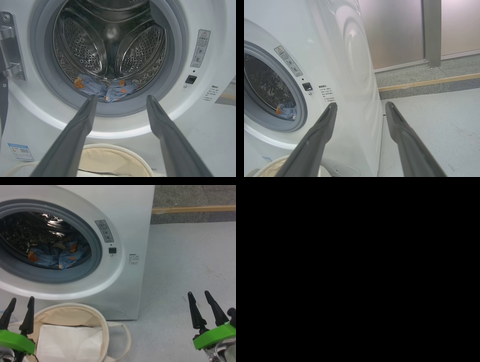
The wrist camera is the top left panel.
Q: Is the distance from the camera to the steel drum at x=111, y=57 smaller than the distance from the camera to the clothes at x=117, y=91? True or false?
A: False
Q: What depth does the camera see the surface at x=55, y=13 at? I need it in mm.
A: I'd say 229 mm.
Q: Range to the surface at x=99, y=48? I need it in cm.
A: About 60.7 cm.
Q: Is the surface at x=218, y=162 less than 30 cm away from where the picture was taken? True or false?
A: False
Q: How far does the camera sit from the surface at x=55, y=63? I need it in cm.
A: Roughly 32.4 cm.
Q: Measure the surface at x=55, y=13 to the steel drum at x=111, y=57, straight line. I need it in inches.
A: My estimate is 16.5 in.
